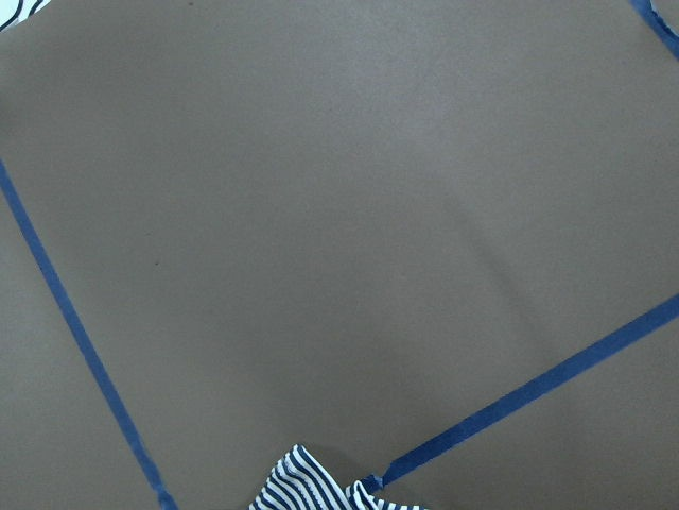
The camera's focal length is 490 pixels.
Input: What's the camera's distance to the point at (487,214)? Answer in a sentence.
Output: It's roughly 282 mm from the lens.
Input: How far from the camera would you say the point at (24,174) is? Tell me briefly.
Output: Roughly 355 mm from the viewpoint.
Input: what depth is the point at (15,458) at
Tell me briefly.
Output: 339 mm.
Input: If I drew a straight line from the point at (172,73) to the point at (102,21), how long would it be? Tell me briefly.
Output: Looks like 73 mm.
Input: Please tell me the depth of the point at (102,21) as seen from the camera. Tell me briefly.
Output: About 352 mm from the camera.
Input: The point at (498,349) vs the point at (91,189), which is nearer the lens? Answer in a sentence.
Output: It's the point at (498,349).
